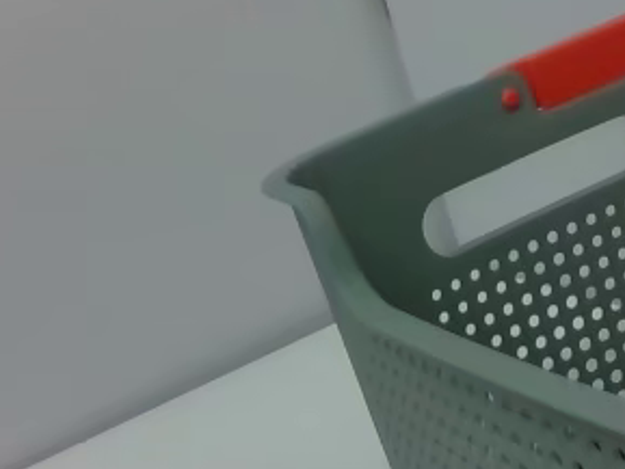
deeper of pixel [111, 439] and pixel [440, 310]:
pixel [111, 439]
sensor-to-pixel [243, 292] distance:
0.916 m
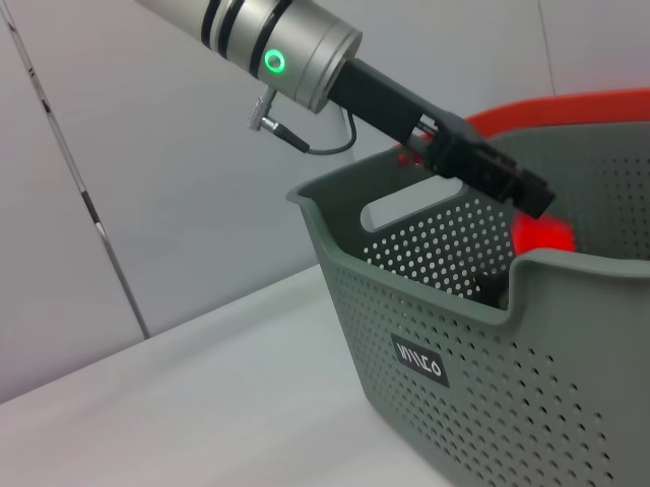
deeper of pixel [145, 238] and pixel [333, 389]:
pixel [145, 238]
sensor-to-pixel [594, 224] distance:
0.540 m
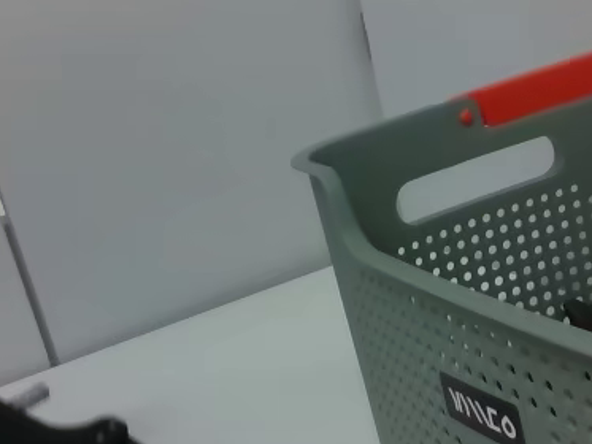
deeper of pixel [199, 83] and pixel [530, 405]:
pixel [199, 83]
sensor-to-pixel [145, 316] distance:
0.916 m
